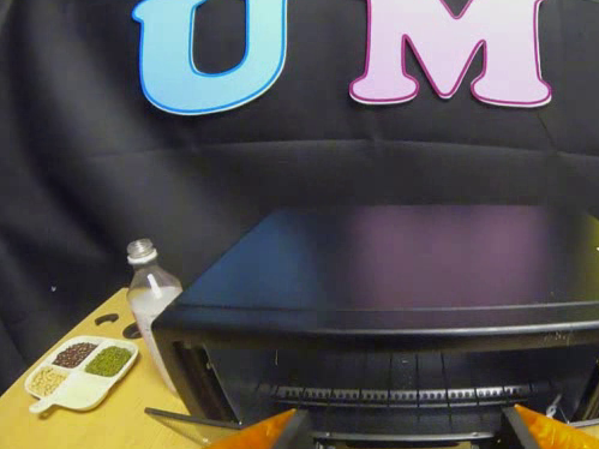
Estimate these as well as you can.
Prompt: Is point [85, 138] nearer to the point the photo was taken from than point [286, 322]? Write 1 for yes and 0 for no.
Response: 0

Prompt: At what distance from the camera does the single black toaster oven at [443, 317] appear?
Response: 17 cm

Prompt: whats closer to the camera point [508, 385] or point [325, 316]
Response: point [325, 316]

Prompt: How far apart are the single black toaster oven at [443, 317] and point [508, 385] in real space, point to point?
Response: 19 cm

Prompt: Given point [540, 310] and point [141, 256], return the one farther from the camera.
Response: point [141, 256]

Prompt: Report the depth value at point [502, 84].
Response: 57 cm

